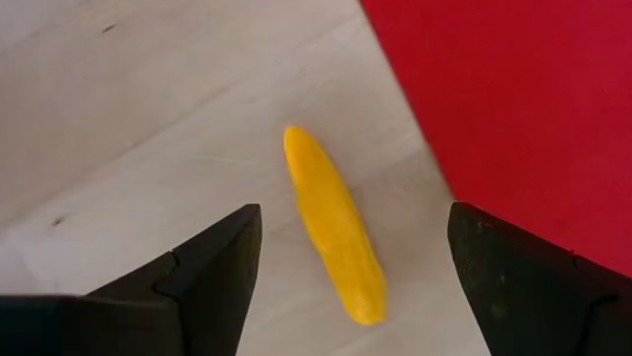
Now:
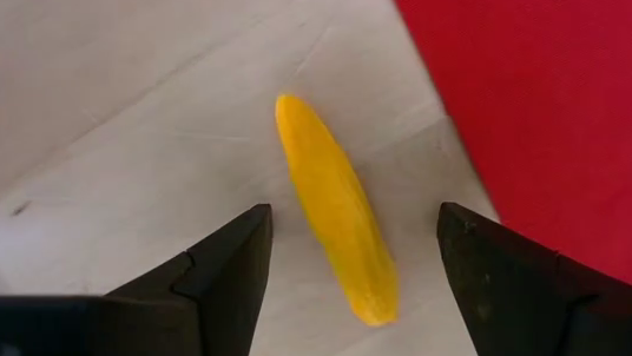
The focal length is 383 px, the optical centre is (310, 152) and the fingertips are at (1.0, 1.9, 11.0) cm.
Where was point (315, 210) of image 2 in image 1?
[314, 224]
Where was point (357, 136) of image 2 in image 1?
[352, 161]
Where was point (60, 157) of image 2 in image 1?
[95, 176]
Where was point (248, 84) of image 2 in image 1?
[259, 117]
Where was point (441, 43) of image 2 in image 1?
[422, 85]
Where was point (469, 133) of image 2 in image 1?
[445, 162]
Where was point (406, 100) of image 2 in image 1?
[393, 133]
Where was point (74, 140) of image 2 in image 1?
[110, 161]
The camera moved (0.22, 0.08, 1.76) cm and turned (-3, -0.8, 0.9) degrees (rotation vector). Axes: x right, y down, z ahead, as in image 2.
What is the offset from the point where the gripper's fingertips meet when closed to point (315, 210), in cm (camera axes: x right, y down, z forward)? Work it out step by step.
Match in image 1: (314, 224)
Lens distortion: small
Without the rotation = (314, 224) rotated by (3, 0.8, -0.9) degrees = (320, 203)
Shift in y = 203 - 210 = -7 px, too small to triangulate
Depth ≈ 9.9 cm
Right of the camera = (x - centre x) · depth / focal length = (315 - 310) · 9.9 / 383 = 0.1 cm
Down from the camera = (y - centre y) · depth / focal length = (210 - 152) · 9.9 / 383 = 1.5 cm
Offset = (right, down, depth) - fingertips = (0.1, 1.5, 9.9) - (1.0, 1.9, 11.0) = (-0.9, -0.4, -1.1) cm
Would closing now pinch that exact spot? yes
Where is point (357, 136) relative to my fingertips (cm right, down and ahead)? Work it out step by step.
Match in image 1: (352, 161)
Lens distortion: small
Without the rotation = (352, 161) rotated by (3, 0.8, -0.9) degrees = (357, 140)
Shift in y = 140 - 136 = 4 px, too small to triangulate
Depth ≈ 10.0 cm
Right of the camera = (x - centre x) · depth / focal length = (357 - 310) · 10.0 / 383 = 1.2 cm
Down from the camera = (y - centre y) · depth / focal length = (136 - 152) · 10.0 / 383 = -0.4 cm
Offset = (right, down, depth) - fingertips = (1.2, -0.4, 10.0) - (1.0, 1.9, 11.0) = (0.2, -2.3, -1.0) cm
Would closing now pinch that exact spot? no
